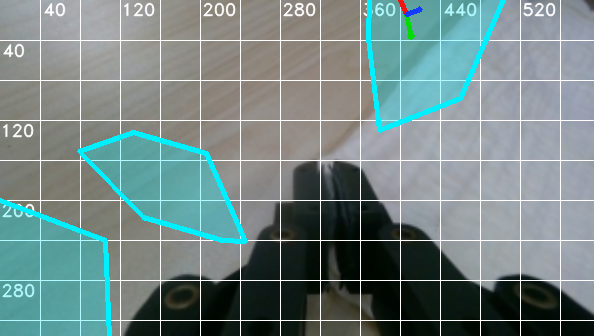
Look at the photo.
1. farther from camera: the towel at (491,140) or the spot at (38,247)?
The towel at (491,140)
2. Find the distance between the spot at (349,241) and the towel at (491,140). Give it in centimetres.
10.8 cm
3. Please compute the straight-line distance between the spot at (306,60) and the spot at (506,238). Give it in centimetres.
11.9 cm
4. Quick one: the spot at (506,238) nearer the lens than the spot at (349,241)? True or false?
False
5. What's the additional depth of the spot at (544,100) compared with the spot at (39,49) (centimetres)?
4.7 cm
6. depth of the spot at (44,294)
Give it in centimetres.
8.4 cm
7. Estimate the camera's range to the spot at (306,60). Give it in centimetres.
15.2 cm
